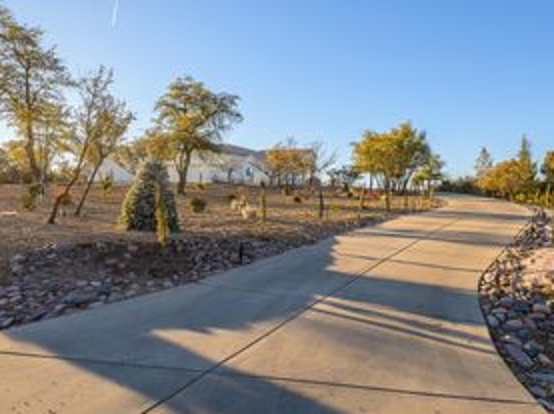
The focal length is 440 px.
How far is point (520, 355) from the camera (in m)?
4.40
